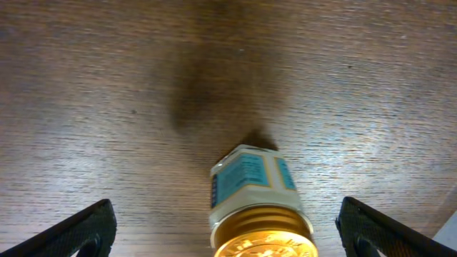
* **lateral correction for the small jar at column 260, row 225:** right
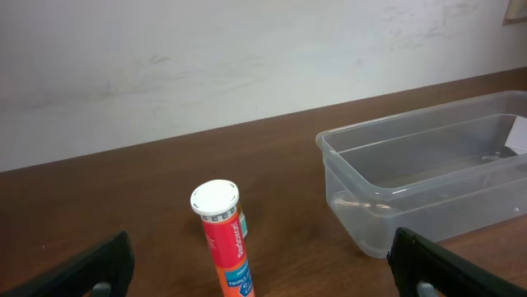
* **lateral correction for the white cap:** left
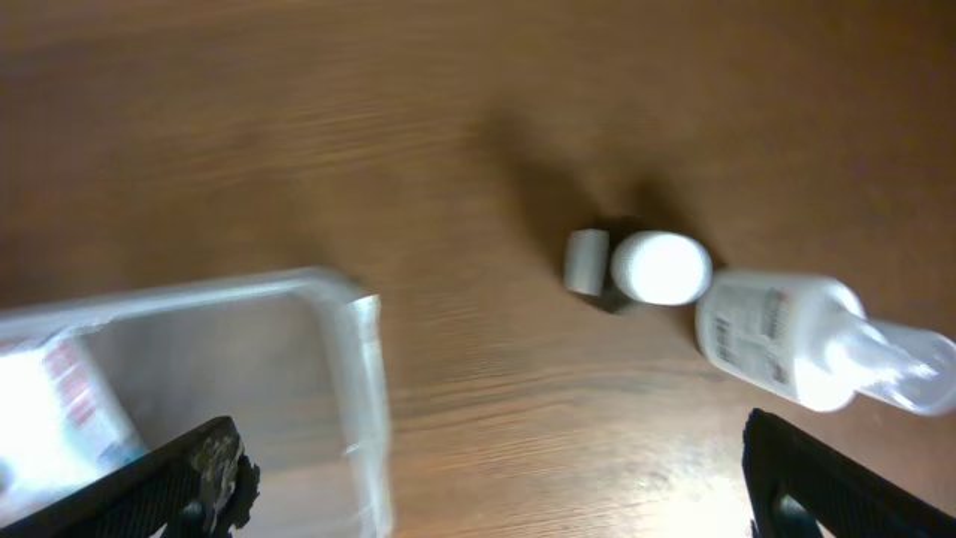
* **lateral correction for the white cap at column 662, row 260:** right
